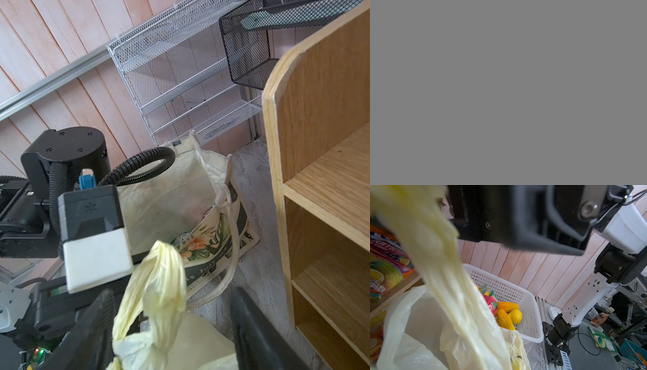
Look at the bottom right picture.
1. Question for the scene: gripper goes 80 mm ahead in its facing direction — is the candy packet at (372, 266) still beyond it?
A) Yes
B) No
A) Yes
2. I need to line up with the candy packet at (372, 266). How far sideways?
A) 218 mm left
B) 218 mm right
A) 218 mm left
